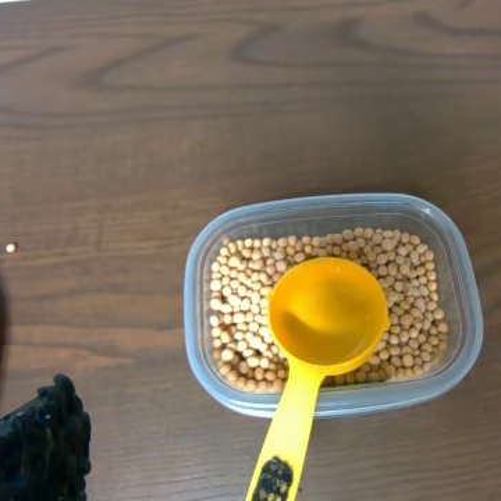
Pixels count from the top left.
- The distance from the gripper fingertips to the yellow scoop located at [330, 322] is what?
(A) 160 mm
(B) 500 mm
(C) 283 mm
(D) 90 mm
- (A)
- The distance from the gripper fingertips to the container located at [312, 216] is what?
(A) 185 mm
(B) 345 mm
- (A)
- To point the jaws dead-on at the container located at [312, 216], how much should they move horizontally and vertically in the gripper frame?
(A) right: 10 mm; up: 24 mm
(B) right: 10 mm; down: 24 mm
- (B)
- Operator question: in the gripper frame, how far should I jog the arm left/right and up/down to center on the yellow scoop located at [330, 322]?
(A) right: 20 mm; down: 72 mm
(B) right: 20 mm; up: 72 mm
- (A)
